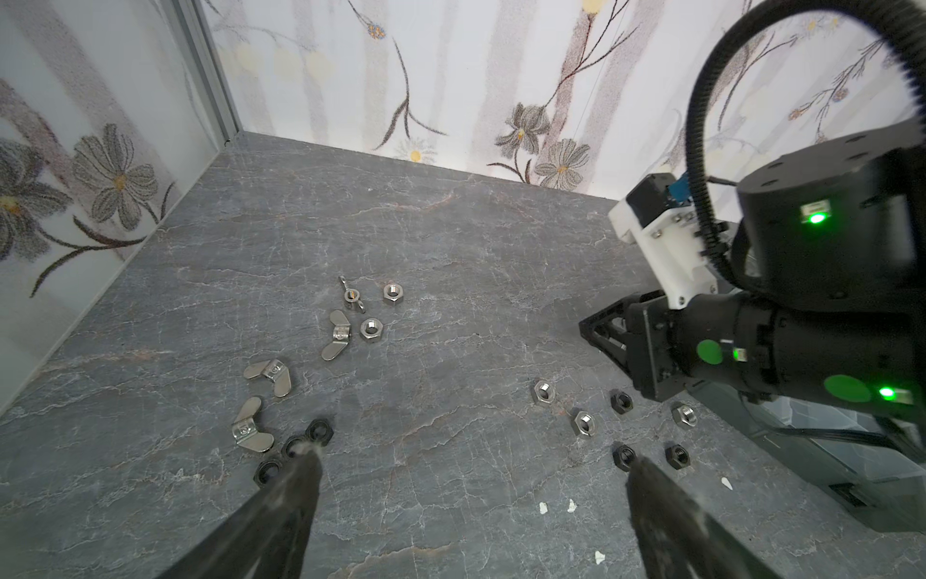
In the image, the black nut @ (676, 455) is, relative to the silver nut @ (393, 294), on the right.
Toward the silver nut @ (393, 294), the black nut @ (676, 455) must move in the image in this vertical direction: up.
